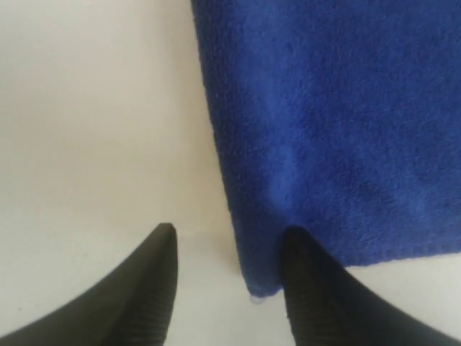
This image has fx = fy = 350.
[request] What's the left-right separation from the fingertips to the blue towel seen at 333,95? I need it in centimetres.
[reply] It's 3.8 cm right.
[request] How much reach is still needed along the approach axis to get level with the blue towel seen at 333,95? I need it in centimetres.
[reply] 2.4 cm from the fingertips.
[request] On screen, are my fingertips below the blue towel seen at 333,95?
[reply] Yes.
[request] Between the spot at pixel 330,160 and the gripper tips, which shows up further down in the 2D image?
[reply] In the 2D image, the gripper tips appear further down.
